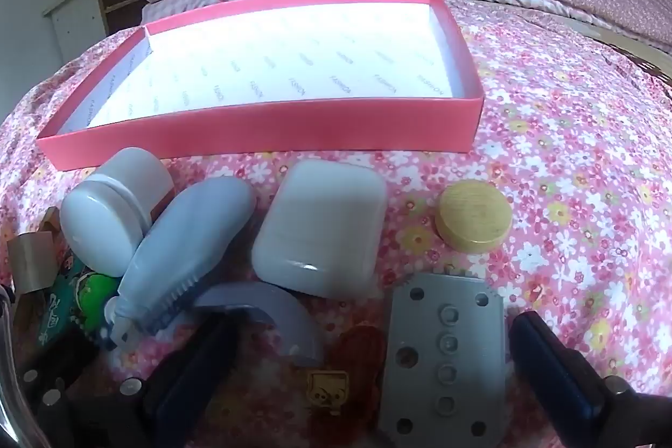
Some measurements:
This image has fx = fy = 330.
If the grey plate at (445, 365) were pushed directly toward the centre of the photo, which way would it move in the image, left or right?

Left

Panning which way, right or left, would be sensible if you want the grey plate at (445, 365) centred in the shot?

Right

